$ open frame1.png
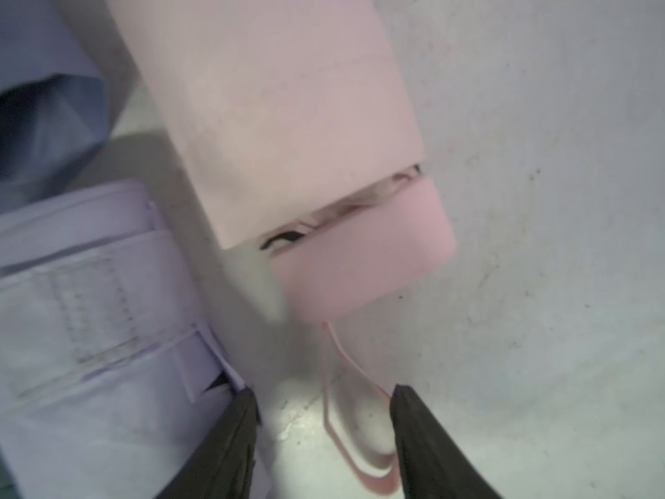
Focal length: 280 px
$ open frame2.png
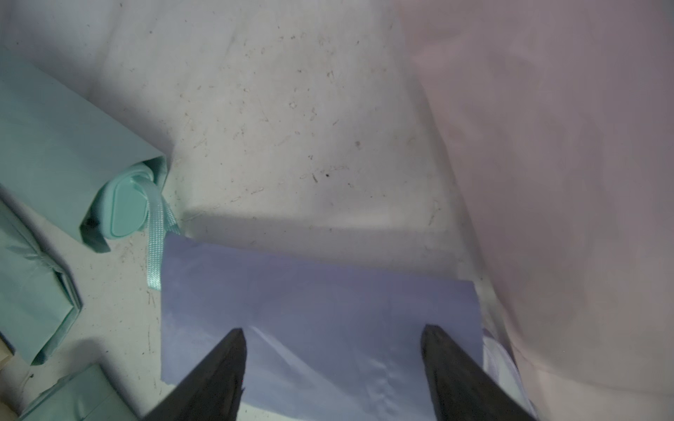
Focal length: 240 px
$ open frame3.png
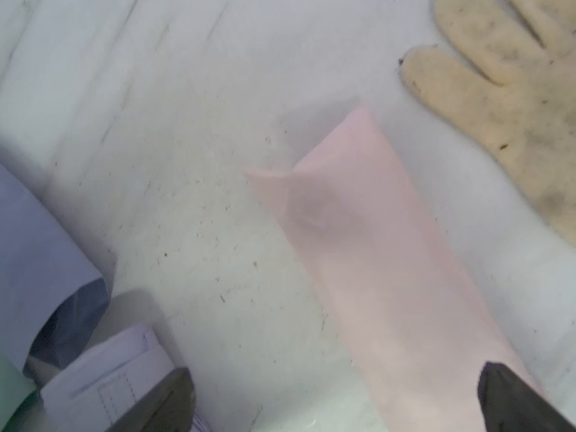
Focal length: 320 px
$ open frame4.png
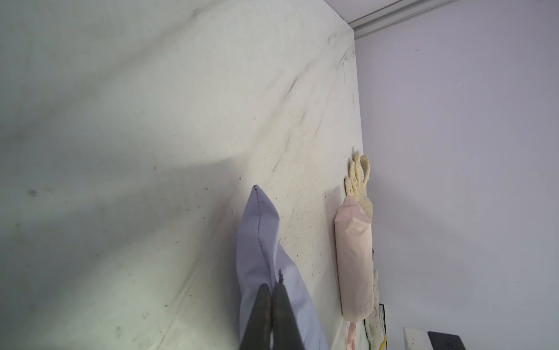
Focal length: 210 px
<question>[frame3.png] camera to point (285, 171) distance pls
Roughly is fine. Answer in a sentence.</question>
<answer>I'd estimate 199 millimetres.</answer>
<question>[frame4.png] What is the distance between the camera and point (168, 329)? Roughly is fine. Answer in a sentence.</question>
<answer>The depth is 108 millimetres.</answer>
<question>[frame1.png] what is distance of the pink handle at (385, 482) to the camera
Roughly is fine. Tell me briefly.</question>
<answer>Maybe 109 millimetres.</answer>
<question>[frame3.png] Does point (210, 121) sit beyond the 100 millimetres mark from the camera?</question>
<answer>Yes.</answer>
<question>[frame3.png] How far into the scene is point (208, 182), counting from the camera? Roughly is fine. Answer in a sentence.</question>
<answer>It's roughly 220 millimetres from the lens.</answer>
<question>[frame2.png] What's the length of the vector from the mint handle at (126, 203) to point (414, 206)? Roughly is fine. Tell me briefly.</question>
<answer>Just about 170 millimetres.</answer>
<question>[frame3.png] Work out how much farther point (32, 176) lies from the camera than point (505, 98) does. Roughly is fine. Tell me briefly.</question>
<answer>Looks like 131 millimetres.</answer>
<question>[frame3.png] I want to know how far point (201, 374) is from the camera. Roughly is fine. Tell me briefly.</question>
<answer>215 millimetres or so.</answer>
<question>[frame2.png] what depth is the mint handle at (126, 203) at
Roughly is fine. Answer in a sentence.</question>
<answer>It's about 144 millimetres away.</answer>
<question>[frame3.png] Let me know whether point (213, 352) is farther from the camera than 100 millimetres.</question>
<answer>Yes.</answer>
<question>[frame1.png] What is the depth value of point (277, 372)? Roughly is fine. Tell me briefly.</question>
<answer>109 millimetres, roughly.</answer>
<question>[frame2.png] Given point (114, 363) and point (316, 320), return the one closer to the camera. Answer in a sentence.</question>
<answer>That would be point (316, 320).</answer>
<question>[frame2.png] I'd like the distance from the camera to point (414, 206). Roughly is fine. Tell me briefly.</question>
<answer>125 millimetres or so.</answer>
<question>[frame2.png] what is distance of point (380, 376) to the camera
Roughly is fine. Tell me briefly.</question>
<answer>Close to 100 millimetres.</answer>
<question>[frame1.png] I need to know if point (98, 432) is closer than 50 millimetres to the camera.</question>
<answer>No.</answer>
